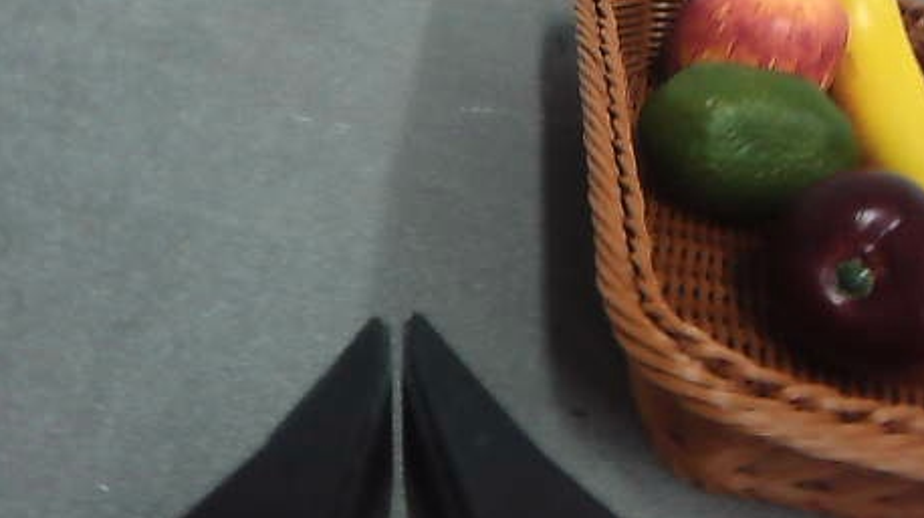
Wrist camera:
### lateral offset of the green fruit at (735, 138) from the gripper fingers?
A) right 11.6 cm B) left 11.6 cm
A

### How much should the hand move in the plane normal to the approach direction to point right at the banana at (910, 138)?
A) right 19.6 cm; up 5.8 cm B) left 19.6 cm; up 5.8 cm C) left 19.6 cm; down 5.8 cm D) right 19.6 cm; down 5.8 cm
D

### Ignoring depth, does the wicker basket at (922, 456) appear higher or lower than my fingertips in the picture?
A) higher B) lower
B

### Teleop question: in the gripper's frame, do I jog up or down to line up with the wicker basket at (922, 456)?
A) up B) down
B

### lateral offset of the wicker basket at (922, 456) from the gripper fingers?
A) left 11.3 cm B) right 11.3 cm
B

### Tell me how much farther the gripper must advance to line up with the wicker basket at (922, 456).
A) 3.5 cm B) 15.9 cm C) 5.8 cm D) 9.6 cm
C

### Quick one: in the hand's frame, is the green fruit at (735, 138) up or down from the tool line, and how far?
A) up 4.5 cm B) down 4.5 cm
B

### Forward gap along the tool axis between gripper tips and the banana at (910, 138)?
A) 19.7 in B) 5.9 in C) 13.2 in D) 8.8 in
D

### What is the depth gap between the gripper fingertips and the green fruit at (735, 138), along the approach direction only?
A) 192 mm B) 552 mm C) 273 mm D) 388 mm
A

